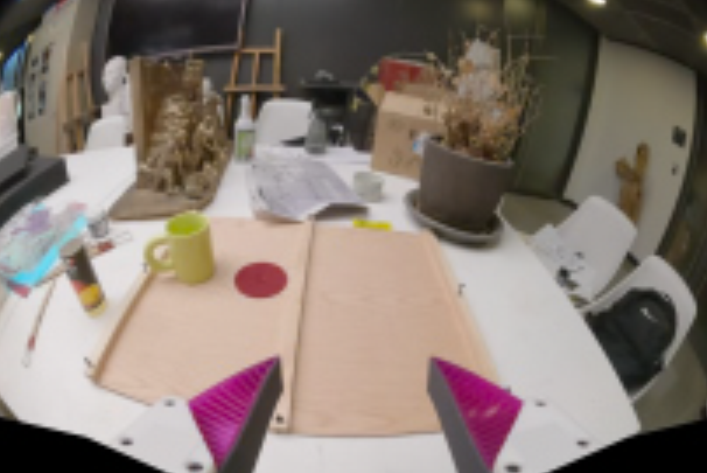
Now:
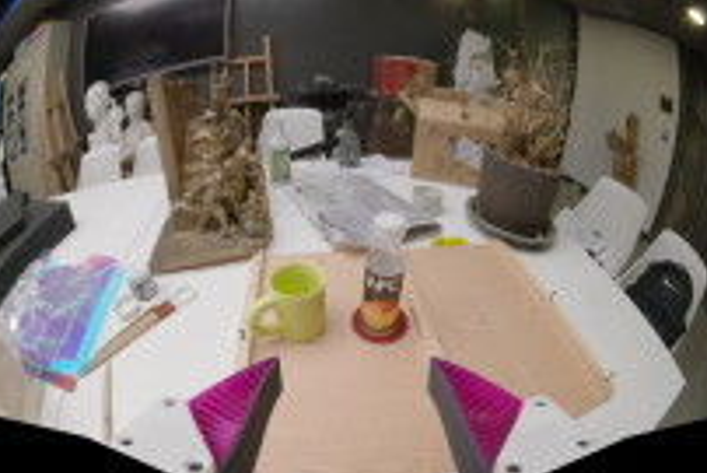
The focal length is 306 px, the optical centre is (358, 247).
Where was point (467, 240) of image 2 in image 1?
[393, 225]
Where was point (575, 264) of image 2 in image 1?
[516, 266]
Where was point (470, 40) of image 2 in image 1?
[477, 50]
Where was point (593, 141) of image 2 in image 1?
[601, 168]
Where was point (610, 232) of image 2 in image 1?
[593, 254]
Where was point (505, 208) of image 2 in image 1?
[439, 198]
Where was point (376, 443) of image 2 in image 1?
[202, 376]
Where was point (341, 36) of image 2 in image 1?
[350, 36]
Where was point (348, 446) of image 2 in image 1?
[179, 371]
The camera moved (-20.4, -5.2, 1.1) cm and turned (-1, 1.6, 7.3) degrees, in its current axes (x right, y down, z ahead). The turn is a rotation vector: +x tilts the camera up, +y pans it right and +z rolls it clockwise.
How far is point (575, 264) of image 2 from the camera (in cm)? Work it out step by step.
In image 1: (516, 266)
Lens distortion: too large to triangulate
Depth by eye: about 63.9 cm
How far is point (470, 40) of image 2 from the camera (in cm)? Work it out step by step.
In image 1: (477, 50)
Lens distortion: too large to triangulate
Depth by eye: about 186.7 cm
